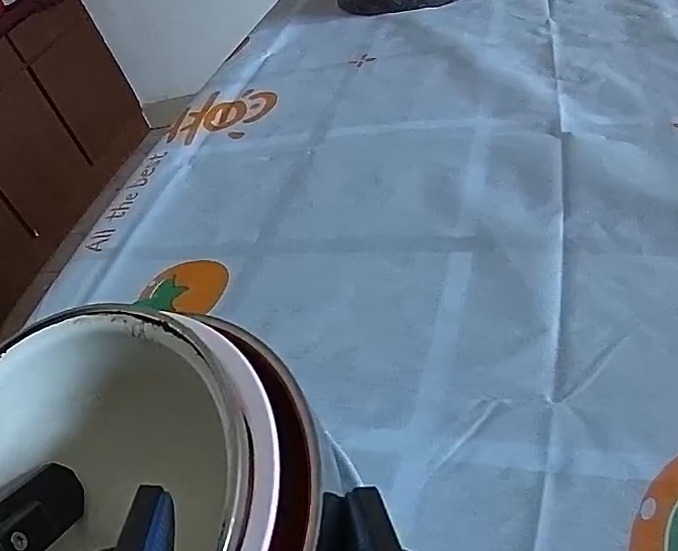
Q: i need the depth for point column 369, row 214
I need it in meters.
A: Around 0.312 m.
Q: How far away from the viewer does point column 34, row 273 sit? I need it in meters.
A: Point column 34, row 273 sits about 1.982 m away.
Q: Say whether point column 139, row 82 sits closer to the lens than point column 78, row 448 does. (Y/N)
A: N
Q: quick check: point column 274, row 383 or point column 676, row 407 closer to cam?
A: It looks like point column 274, row 383 is nearer.
Q: How far from the camera would you say point column 251, row 289 is? I need it in meters.
A: I'd say 0.297 m.
